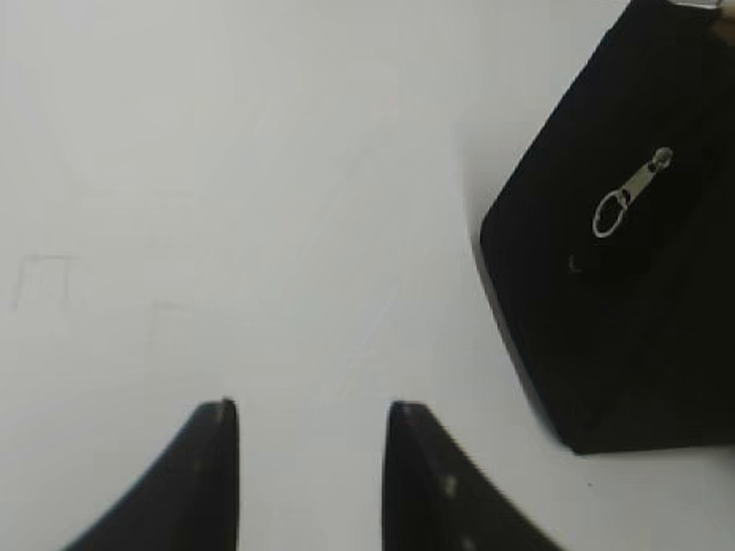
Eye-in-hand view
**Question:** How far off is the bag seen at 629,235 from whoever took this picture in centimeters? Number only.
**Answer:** 34.4

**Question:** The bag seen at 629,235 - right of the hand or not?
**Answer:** yes

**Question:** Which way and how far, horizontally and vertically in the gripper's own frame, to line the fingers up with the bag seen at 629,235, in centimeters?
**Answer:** right: 14.1 / down: 4.1

